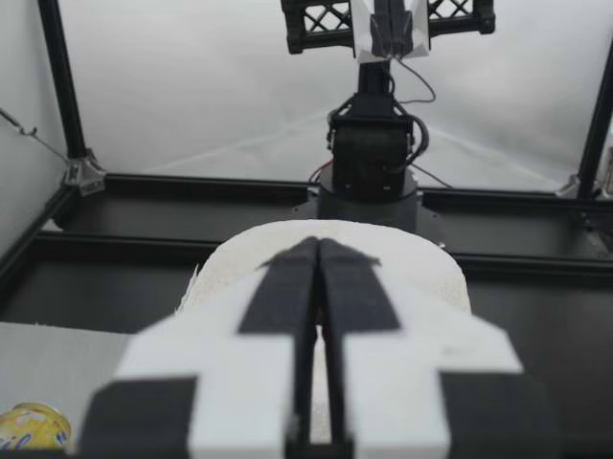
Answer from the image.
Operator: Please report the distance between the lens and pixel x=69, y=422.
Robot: around 50.8 cm
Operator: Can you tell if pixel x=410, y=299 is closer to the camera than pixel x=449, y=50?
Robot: yes
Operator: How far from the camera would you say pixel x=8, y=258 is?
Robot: around 67.4 cm
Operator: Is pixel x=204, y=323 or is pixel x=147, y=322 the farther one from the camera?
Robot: pixel x=147, y=322
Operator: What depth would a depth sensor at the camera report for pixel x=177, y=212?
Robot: around 78.1 cm
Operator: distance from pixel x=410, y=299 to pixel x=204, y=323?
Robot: around 2.7 cm
